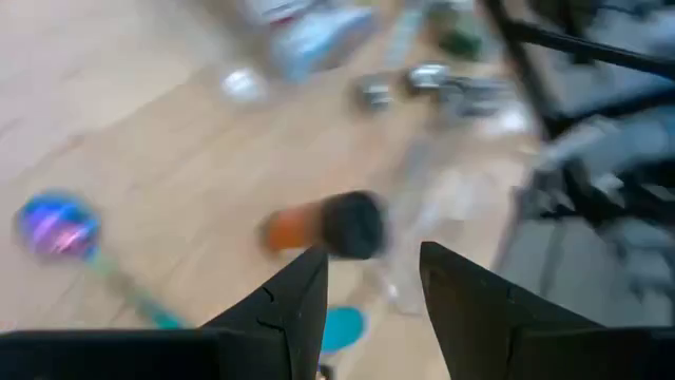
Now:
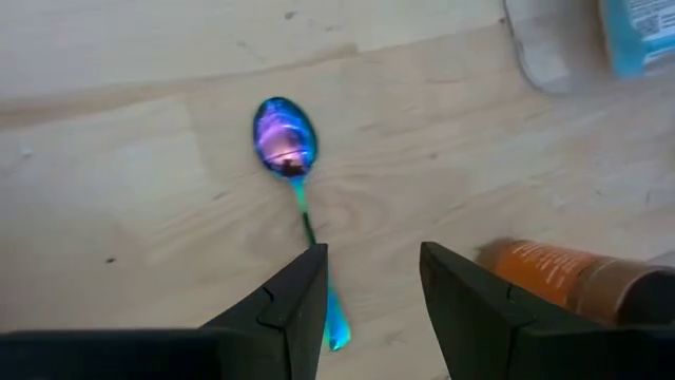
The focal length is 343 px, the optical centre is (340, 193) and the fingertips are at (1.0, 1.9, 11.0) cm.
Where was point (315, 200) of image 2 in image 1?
[119, 254]
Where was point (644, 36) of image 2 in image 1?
[298, 50]
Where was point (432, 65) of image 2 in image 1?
[164, 119]
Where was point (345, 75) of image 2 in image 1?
[93, 153]
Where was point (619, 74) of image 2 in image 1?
[296, 80]
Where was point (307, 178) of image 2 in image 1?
[100, 244]
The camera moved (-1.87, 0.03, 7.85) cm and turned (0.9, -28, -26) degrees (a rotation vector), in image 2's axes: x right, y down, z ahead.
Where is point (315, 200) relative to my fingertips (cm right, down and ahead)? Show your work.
Same point in image 1: (119, 254)
Lens distortion: small, but the parallax is too slight for a reliable depth
Depth by eye ~ 17.6 cm
Right of the camera = (x - centre x) * depth / focal length = (315 - 340) * 17.6 / 343 = -1.3 cm
Down from the camera = (y - centre y) * depth / focal length = (200 - 193) * 17.6 / 343 = 0.4 cm
Offset = (right, down, depth) - fingertips = (-1.3, 0.4, 17.6) - (1.0, 1.9, 11.0) = (-2.3, -1.5, 6.6) cm
Between the fingers? no
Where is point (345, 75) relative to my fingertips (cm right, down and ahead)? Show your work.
Same point in image 1: (93, 153)
Lens distortion: small
Corrected for the turn = (93, 153) rotated by (-0.9, 28, 26) degrees = (321, 112)
Parallax in y = 112 - 75 = 37 px
Pixels from centre = 112 - 193 = -81 px
Depth = (focal length * move down - pixels from centre * move ahead) / parallax = (343 * 0.03 - (-81) * 7.85) / 37 = (10.29 - (-635.85)) / 37 = 646.14 / 37 = 17.5 cm
Right of the camera = (x - centre x) * depth / focal length = (345 - 340) * 17.5 / 343 = 0.3 cm
Down from the camera = (y - centre y) * depth / focal length = (75 - 193) * 17.5 / 343 = -6.0 cm
Offset = (right, down, depth) - fingertips = (0.3, -6.0, 17.5) - (1.0, 1.9, 11.0) = (-0.7, -7.9, 6.5) cm
Between the fingers? no
